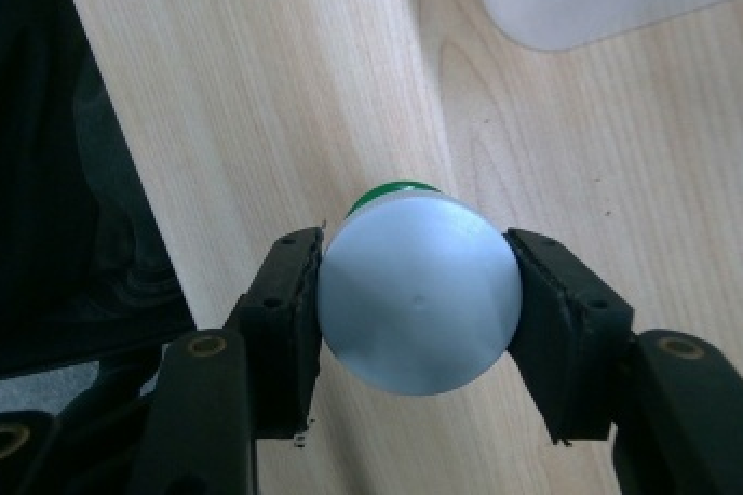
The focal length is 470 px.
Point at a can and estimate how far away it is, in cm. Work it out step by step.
Location: (417, 301)
Endpoints: (330, 242), (506, 348)
Span in pixels = sqrt((506 - 330)^2 + (348 - 242)^2) = 205 px
Physical span ≈ 3.8 cm
Depth = focal length * physical span / span in pixels = 470 * 3.8 / 205 = 8.7 cm
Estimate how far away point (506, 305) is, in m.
0.09
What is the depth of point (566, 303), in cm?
7.4
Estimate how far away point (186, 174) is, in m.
0.19
